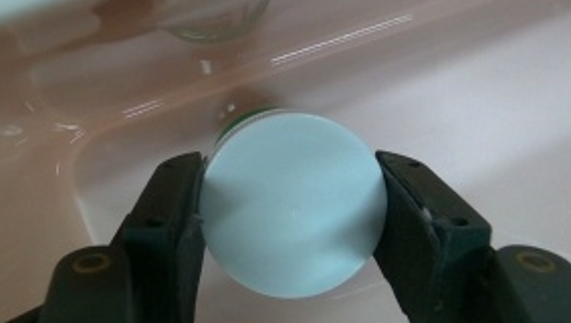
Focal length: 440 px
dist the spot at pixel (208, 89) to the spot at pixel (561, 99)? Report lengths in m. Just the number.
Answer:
0.132
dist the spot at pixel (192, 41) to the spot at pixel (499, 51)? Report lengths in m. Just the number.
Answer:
0.111
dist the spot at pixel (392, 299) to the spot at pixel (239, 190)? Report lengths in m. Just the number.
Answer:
0.109
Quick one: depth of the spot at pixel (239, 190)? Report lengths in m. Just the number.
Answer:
0.091
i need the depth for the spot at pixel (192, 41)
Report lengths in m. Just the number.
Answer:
0.147
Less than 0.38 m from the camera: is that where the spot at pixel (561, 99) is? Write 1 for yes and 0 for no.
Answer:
1
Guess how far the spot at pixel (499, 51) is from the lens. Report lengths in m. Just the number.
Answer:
0.166
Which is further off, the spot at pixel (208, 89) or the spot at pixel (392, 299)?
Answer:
spot at pixel (392, 299)
